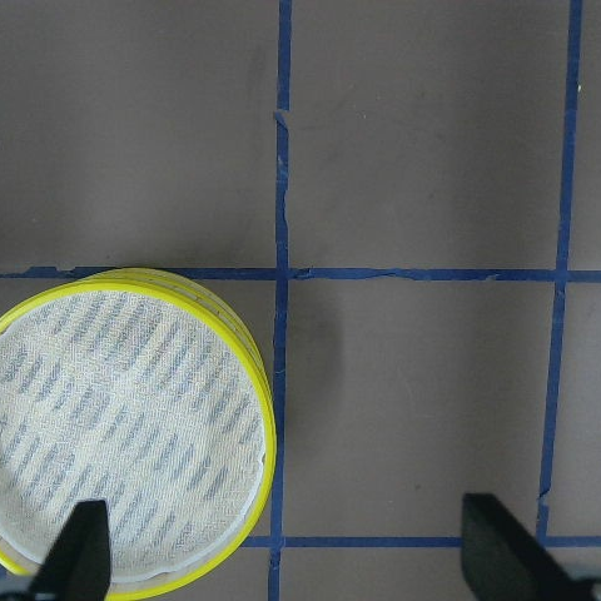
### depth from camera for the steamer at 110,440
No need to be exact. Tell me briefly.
421 mm, roughly.

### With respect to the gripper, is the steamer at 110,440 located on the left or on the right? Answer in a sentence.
For the steamer at 110,440, it's left.

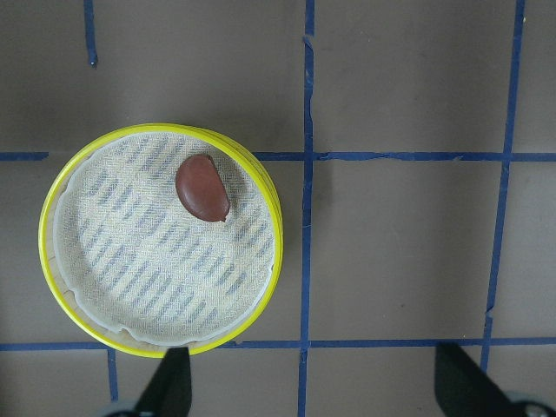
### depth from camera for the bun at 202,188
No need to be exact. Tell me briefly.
365 mm, roughly.

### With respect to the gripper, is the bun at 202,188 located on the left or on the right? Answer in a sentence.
For the bun at 202,188, it's left.

